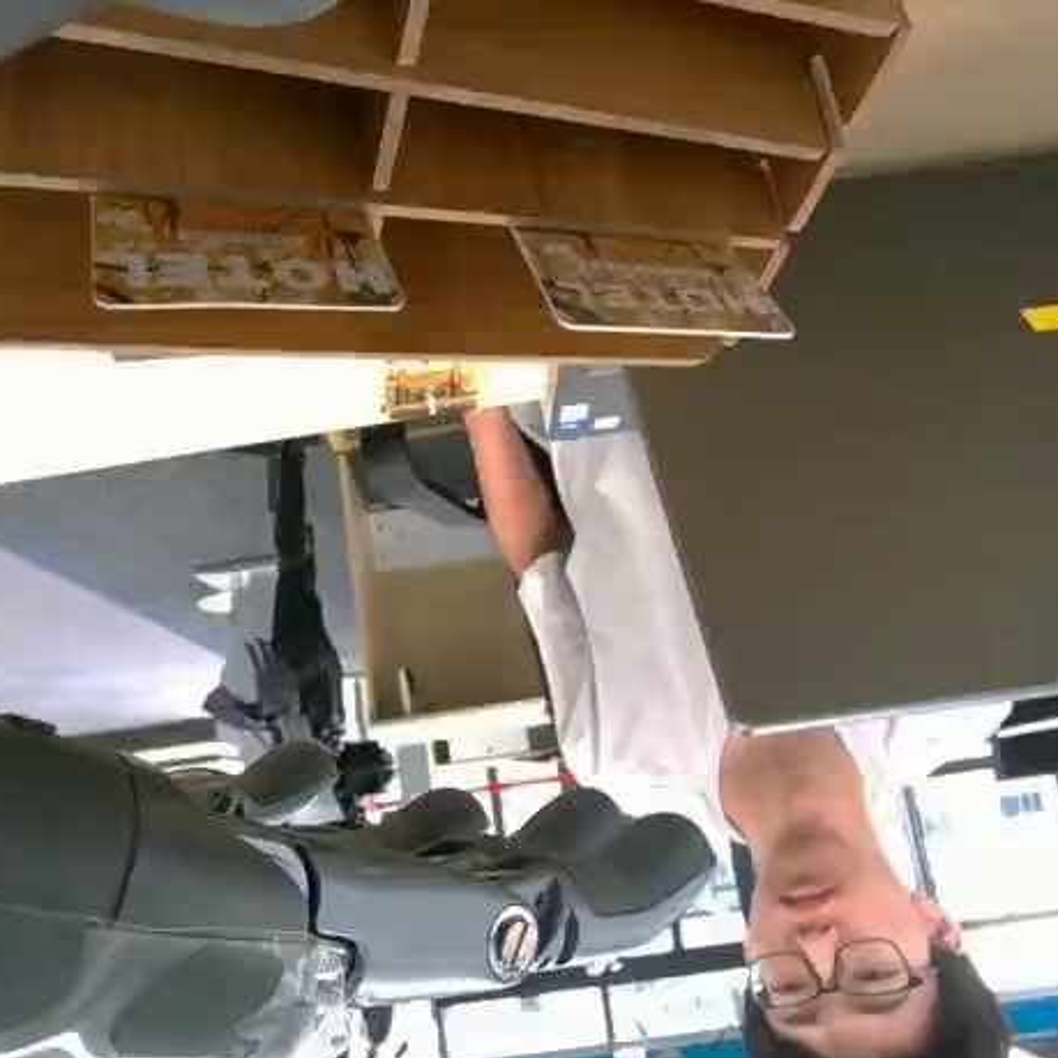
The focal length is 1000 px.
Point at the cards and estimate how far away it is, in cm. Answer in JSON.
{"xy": [245, 250], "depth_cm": 18.8}
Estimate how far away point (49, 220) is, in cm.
20.8
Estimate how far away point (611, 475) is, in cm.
104.1
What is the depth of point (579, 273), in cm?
21.2
